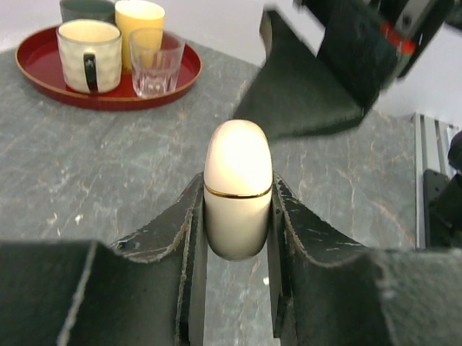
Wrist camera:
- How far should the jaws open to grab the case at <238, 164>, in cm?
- 2.1 cm
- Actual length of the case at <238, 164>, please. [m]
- 0.047 m
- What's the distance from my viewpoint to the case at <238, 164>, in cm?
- 10.3 cm
